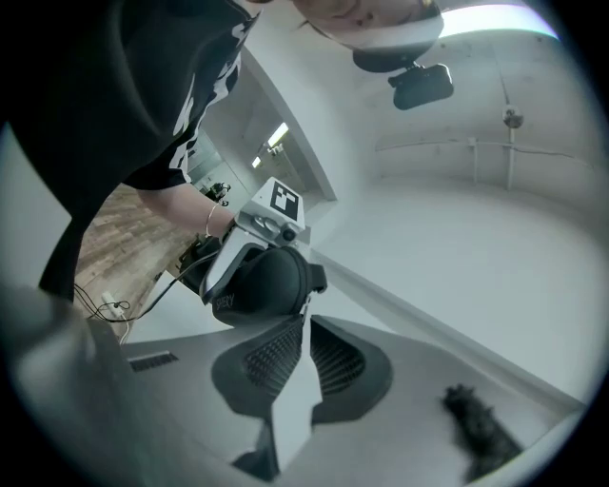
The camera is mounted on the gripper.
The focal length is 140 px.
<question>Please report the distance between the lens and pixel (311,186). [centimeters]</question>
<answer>Roughly 408.8 cm</answer>
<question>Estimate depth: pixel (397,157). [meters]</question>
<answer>Roughly 1.593 m</answer>
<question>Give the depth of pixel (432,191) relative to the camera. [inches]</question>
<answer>Roughly 46.9 in</answer>
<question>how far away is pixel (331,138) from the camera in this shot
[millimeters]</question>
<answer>Roughly 1474 mm</answer>
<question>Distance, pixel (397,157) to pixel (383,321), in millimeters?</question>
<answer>Roughly 2005 mm</answer>
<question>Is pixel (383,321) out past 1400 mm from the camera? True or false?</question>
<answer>False</answer>
